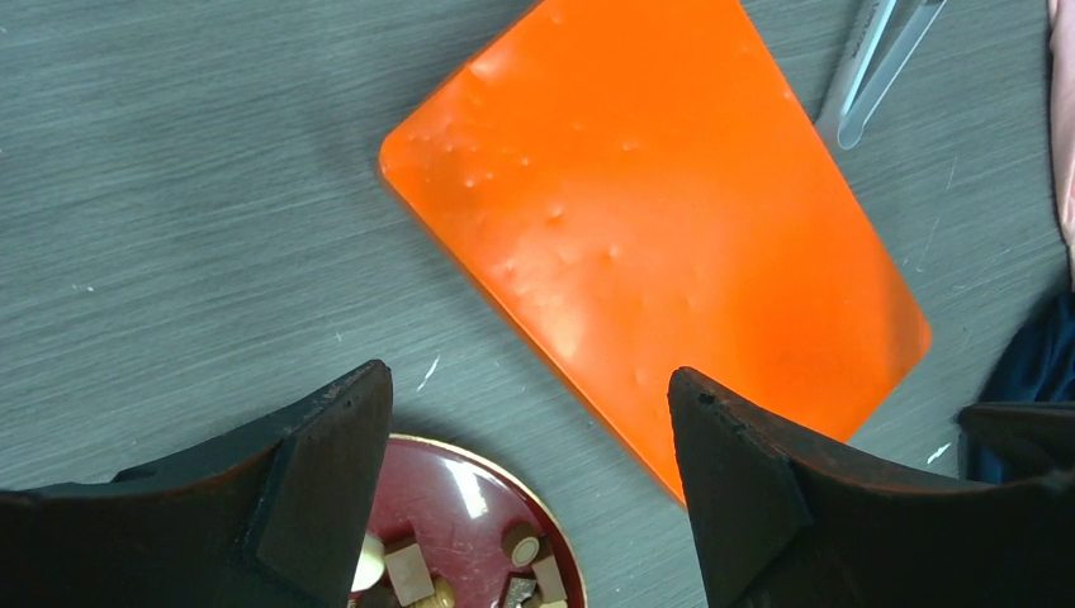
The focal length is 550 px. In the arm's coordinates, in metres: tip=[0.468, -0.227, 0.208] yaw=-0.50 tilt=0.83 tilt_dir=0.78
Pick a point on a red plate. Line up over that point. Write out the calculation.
Red plate: at (449, 500)
Going straight down, the gripper lands at: (437, 310)
Gap right in the image: about 0.005 m
Gap up in the image: about -0.120 m
Image right, in the arm's axes = (cos(yaw), sin(yaw)) = (cos(-0.50), sin(-0.50)) = (0.878, -0.479)
Image up, in the arm's axes = (-sin(yaw), cos(yaw)) = (0.479, 0.878)
Move = gap right * image right + gap up * image up = 0.005 * (0.878, -0.479) + (-0.120) * (0.479, 0.878) = (-0.053, -0.108) m
New position = tip + move = (0.468, -0.227) + (-0.053, -0.108) = (0.415, -0.335) m
Length of the move = sqrt((-0.053)^2 + (-0.108)^2) = 0.120 m
Lined up before moving (within 0.02 m)? 0.120 >= 0.02, so no
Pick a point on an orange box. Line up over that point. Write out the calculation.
Orange box: at (610, 165)
Going straight down, the gripper lands at: (437, 310)
Gap right in the image: about 0.075 m
Gap up in the image: about 0.077 m
Image right, in the arm's axes = (cos(yaw), sin(yaw)) = (cos(-0.50), sin(-0.50)) = (0.878, -0.479)
Image up, in the arm's axes = (-sin(yaw), cos(yaw)) = (0.479, 0.878)
Move = gap right * image right + gap up * image up = 0.075 * (0.878, -0.479) + 0.077 * (0.479, 0.878) = (0.103, 0.032) m
New position = tip + move = (0.468, -0.227) + (0.103, 0.032) = (0.571, -0.195) m
Length of the move = sqrt(0.103^2 + 0.032^2) = 0.108 m
Lined up before moving (within 0.02 m)? 0.108 >= 0.02, so no
